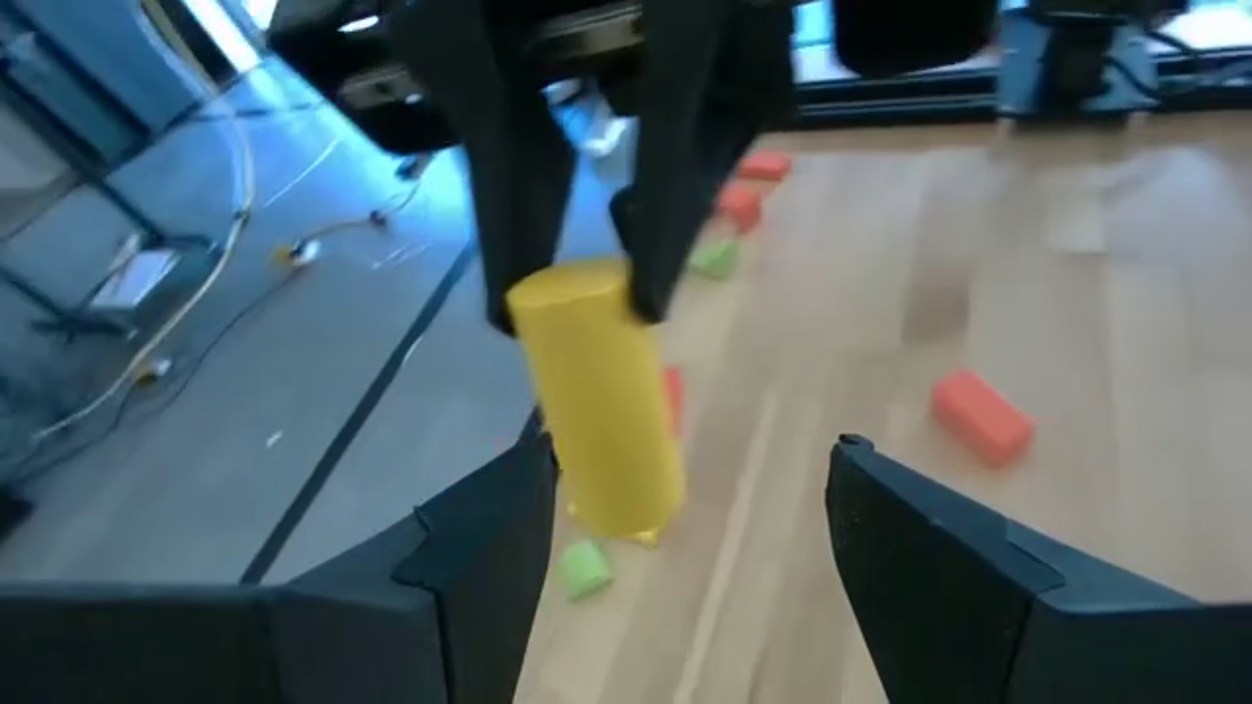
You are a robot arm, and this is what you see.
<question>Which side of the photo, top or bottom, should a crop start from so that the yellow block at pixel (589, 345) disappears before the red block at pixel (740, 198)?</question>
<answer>Bottom.</answer>
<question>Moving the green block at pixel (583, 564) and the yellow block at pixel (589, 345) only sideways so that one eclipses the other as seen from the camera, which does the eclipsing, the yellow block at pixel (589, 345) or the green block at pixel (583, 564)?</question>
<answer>The yellow block.</answer>
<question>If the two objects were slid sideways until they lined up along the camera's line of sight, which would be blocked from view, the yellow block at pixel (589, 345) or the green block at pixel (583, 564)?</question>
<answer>The green block.</answer>
